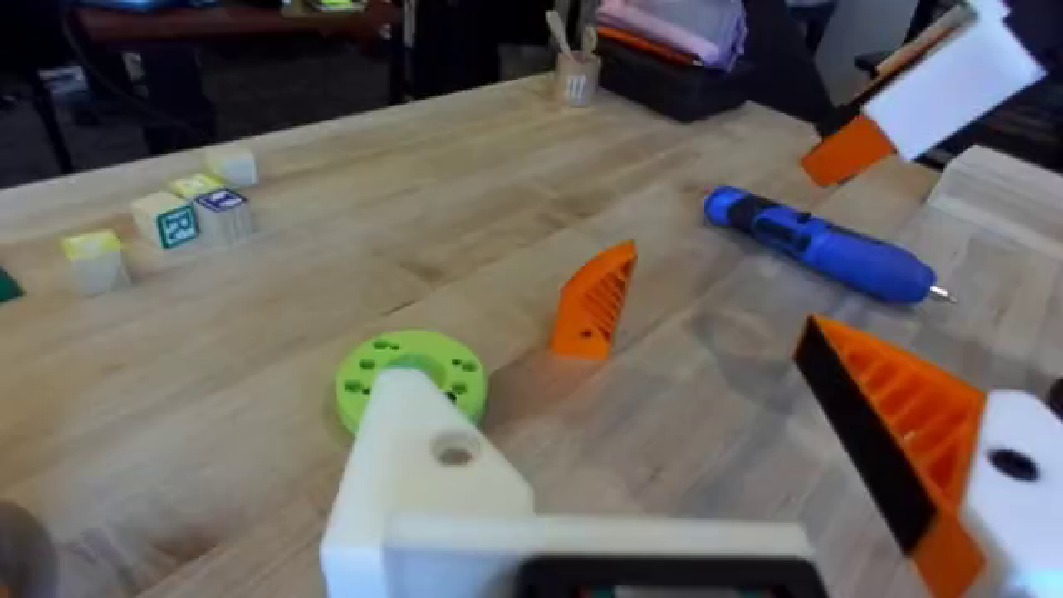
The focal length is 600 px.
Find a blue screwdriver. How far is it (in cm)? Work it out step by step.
Location: (824, 249)
Opposite edges: (812, 270), (830, 224)
Size in pixels = √((830 - 812)² + (270 - 224)²) = 49 px
True size ≈ 4.4 cm
Distance from the camera = focal length · true size / size in pixels = 600 · 4.4 / 49 = 53.9 cm
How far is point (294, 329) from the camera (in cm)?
40.3
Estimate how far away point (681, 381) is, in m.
0.412
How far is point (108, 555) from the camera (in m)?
0.270
